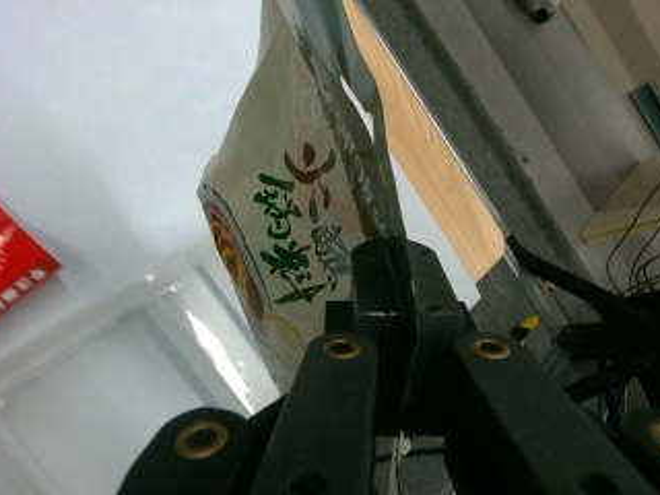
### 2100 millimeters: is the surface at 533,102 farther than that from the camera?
No

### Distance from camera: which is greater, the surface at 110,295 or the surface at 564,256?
The surface at 564,256

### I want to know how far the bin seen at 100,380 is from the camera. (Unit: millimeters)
Roughly 294 millimeters

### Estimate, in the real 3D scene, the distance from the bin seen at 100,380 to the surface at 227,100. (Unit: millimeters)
Roughly 233 millimeters

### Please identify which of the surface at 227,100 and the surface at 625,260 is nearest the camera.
The surface at 227,100

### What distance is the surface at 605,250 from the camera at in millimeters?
Roughly 1451 millimeters

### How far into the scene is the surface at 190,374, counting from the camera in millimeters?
Roughly 317 millimeters

